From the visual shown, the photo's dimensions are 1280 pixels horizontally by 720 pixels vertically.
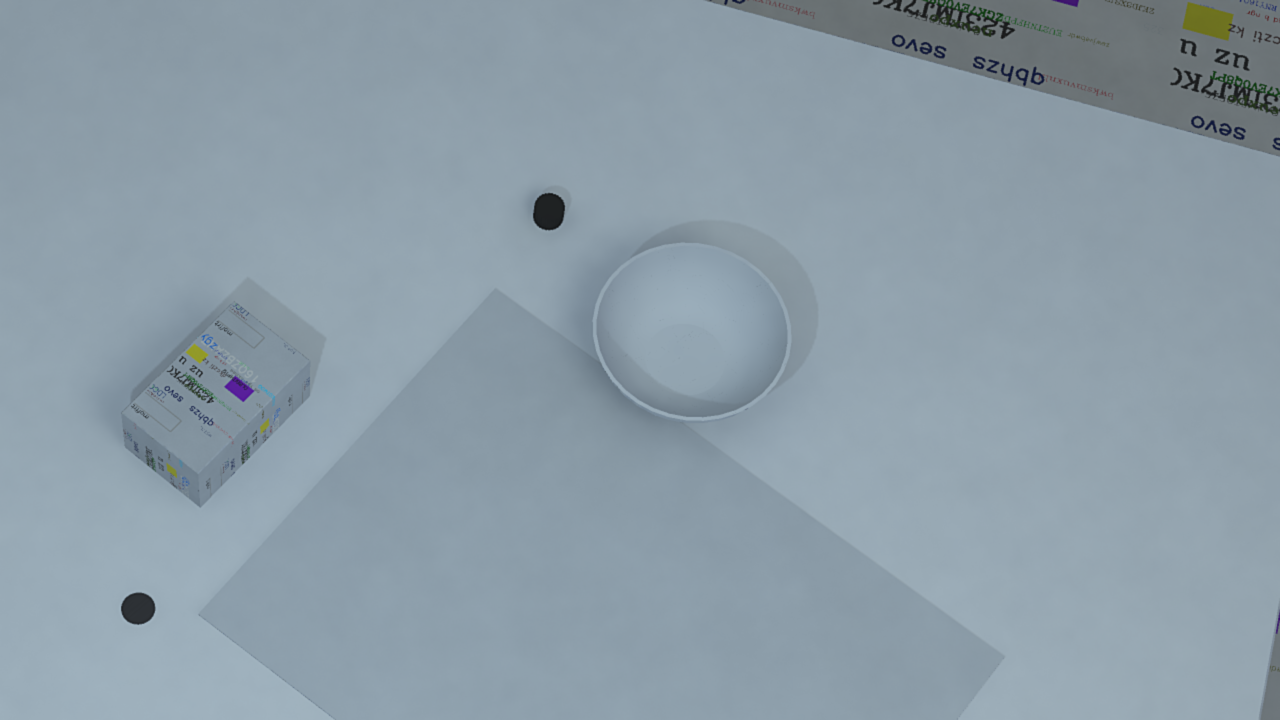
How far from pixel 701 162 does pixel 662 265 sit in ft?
0.428

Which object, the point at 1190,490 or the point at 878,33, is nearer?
the point at 1190,490

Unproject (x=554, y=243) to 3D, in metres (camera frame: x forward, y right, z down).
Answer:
(2.577, -0.069, -0.094)

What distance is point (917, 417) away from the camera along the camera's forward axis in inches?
99.93

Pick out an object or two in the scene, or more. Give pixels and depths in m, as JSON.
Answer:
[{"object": "box", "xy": [216, 404], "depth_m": 2.414}, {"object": "coin", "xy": [138, 608], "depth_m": 2.400}]

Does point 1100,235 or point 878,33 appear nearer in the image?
point 1100,235

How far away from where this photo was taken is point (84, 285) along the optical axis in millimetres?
2519

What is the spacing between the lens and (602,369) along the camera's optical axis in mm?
2528

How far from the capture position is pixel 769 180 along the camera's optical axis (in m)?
2.623

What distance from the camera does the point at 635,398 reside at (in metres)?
2.459

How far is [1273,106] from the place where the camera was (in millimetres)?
3742

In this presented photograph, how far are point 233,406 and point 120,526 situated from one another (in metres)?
0.128

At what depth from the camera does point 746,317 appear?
2539 millimetres

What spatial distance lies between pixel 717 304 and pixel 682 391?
79mm

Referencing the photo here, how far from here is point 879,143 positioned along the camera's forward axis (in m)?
2.649

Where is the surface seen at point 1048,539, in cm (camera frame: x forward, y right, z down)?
(250.1, 31.9, 14.0)

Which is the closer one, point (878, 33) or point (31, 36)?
point (31, 36)

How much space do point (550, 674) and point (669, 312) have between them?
322mm
